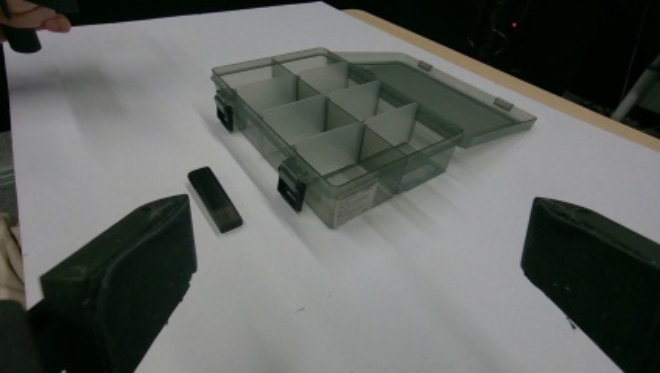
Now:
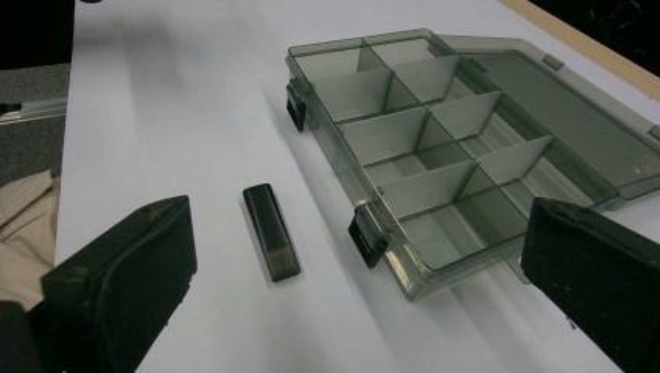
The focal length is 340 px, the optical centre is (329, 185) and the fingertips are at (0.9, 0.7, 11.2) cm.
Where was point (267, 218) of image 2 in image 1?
[210, 189]
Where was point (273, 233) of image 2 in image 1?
[216, 199]
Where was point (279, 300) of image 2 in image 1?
[228, 244]
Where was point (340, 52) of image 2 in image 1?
[255, 69]
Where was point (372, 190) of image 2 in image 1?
[287, 148]
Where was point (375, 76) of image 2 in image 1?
[285, 82]
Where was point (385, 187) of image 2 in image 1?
[297, 144]
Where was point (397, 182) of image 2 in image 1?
[306, 140]
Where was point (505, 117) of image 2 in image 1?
[389, 101]
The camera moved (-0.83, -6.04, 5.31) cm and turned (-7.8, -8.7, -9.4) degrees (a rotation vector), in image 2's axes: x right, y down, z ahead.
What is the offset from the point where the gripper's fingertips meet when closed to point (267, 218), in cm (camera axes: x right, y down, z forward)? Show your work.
Match in image 1: (210, 189)
Lens distortion: small
Corrected for the turn = (210, 189) rotated by (7.8, 8.7, 9.4) degrees = (269, 129)
Parallax in y = 129 - 218 = -89 px
Pixels from centre = 129 - 185 = -56 px
Depth = (focal length * move down - pixels from centre * move ahead) / parallax = (340 * (-6.04) - (-56) * 5.31) / (-89) = (-2053.6 - (-297.36)) / (-89) = -1756.24 / (-89) = 19.7 cm
Right of the camera = (x - centre x) * depth / focal length = (267 - 329) * 19.7 / 340 = -3.6 cm
Down from the camera = (y - centre y) * depth / focal length = (218 - 185) * 19.7 / 340 = 1.9 cm
Offset = (right, down, depth) - fingertips = (-3.6, 1.9, 19.7) - (0.9, 0.7, 11.2) = (-4.5, 1.2, 8.5) cm
Between the fingers? no
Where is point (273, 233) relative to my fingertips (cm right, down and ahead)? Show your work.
Match in image 1: (216, 199)
Lens distortion: small
Corrected for the turn = (216, 199) rotated by (7.8, 8.7, 9.4) degrees = (273, 139)
Parallax in y = 139 - 233 = -94 px
Pixels from centre = 139 - 185 = -46 px
Depth = (focal length * move down - pixels from centre * move ahead) / parallax = (340 * (-6.04) - (-46) * 5.31) / (-94) = (-2053.6 - (-244.26)) / (-94) = -1809.34 / (-94) = 19.2 cm
Right of the camera = (x - centre x) * depth / focal length = (273 - 329) * 19.2 / 340 = -3.2 cm
Down from the camera = (y - centre y) * depth / focal length = (233 - 185) * 19.2 / 340 = 2.7 cm
Offset = (right, down, depth) - fingertips = (-3.2, 2.7, 19.2) - (0.9, 0.7, 11.2) = (-4.1, 2.0, 8.0) cm
Between the fingers? no
